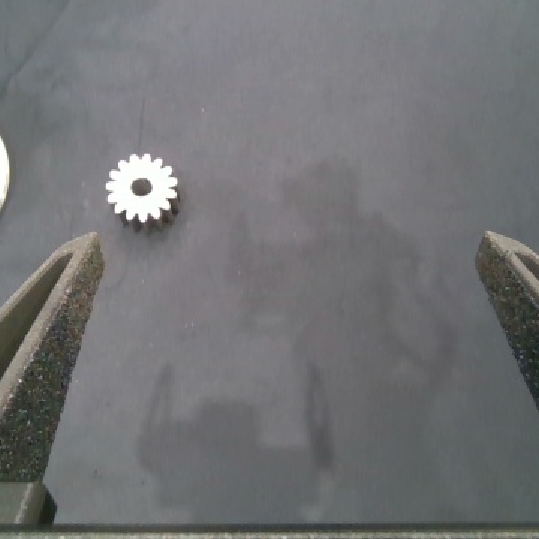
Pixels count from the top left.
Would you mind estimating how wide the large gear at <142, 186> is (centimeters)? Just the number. 4.9
